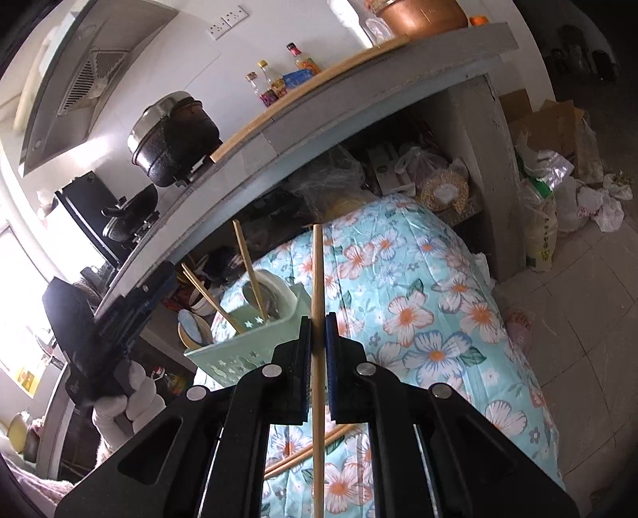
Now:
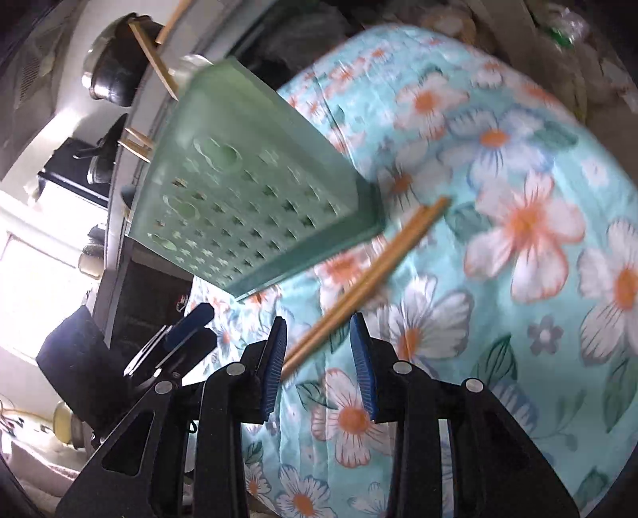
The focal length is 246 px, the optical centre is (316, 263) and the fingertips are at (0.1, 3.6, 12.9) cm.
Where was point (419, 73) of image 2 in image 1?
[409, 286]
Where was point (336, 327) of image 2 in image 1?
[331, 442]
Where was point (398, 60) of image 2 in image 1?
[398, 260]
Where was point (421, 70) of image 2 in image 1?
[411, 284]
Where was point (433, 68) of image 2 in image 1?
[419, 282]
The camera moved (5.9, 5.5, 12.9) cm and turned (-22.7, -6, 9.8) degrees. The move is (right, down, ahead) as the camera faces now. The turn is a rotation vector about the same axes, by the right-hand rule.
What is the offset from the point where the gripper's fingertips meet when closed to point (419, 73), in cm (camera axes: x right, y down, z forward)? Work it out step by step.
Same point in image 1: (409, 286)
Lens distortion: too large to triangulate
Estimated depth ≈ 15.5 cm
Right of the camera ≈ 9.2 cm
Down from the camera ≈ -17.0 cm
Offset = (right, down, depth) − fingertips = (9.2, -17.0, 15.5) − (0.1, 3.6, 12.9) = (9.1, -20.6, 2.6) cm
Between the fingers? no
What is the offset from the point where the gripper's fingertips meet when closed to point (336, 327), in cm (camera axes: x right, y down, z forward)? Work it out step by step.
Same point in image 1: (331, 442)
Lens distortion: too large to triangulate
Estimated depth ≈ 15.7 cm
Right of the camera = (x − centre x) × depth / focal length = (336 − 316) × 15.7 / 246 = 1.3 cm
Down from the camera = (y − centre y) × depth / focal length = (327 − 263) × 15.7 / 246 = 4.1 cm
Offset = (right, down, depth) − fingertips = (1.3, 4.1, 15.7) − (0.1, 3.6, 12.9) = (1.2, 0.5, 2.8) cm
Between the fingers? no
